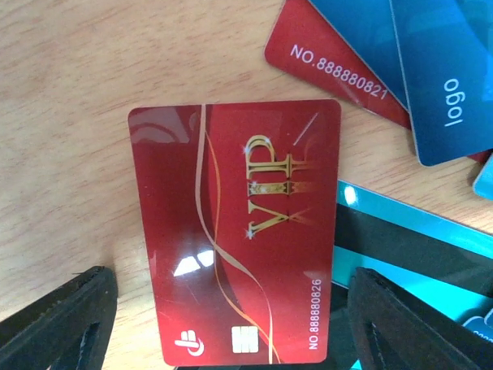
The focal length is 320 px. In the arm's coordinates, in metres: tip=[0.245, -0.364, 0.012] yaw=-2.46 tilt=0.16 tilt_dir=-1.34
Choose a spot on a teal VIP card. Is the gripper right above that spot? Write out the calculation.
Teal VIP card: pixel (443, 16)
Going straight down, the gripper lands at: (232, 283)
Offset right in the picture ≈ 0.046 m
Offset up in the picture ≈ 0.073 m
Picture right, in the arm's axes = (cos(yaw), sin(yaw)) = (cos(-2.46), sin(-2.46)) = (-0.777, -0.630)
Picture up, in the arm's axes = (-sin(yaw), cos(yaw)) = (0.630, -0.777)
Move = offset right × picture right + offset up × picture up = 0.046 × (-0.777, -0.630) + 0.073 × (0.630, -0.777) = (0.010, -0.086) m
Goal = tip + move = (0.245, -0.364) + (0.010, -0.086) = (0.255, -0.450) m
Distance to move = √(0.010² + (-0.086)²) = 0.087 m
Lined up (within 0.02 m)? 0.087 ≥ 0.02, so no
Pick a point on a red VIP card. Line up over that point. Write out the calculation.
Red VIP card: pixel (237, 180)
Going straight down, the gripper lands at: (232, 283)
Offset right in the picture ≈ 0.001 m
Offset up in the picture ≈ 0.033 m
Picture right, in the arm's axes = (cos(yaw), sin(yaw)) = (cos(-2.46), sin(-2.46)) = (-0.777, -0.630)
Picture up, in the arm's axes = (-sin(yaw), cos(yaw)) = (0.630, -0.777)
Move = offset right × picture right + offset up × picture up = 0.001 × (-0.777, -0.630) + 0.033 × (0.630, -0.777) = (0.020, -0.026) m
Goal = tip + move = (0.245, -0.364) + (0.020, -0.026) = (0.265, -0.390) m
Distance to move = √(0.020² + (-0.026)²) = 0.033 m
Already lined up (within 0.02 m)? 0.033 ≥ 0.02, so no
